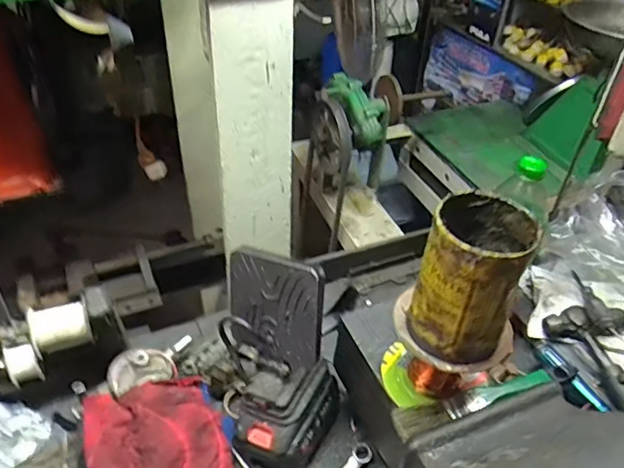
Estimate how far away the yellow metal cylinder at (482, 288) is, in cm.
40.6
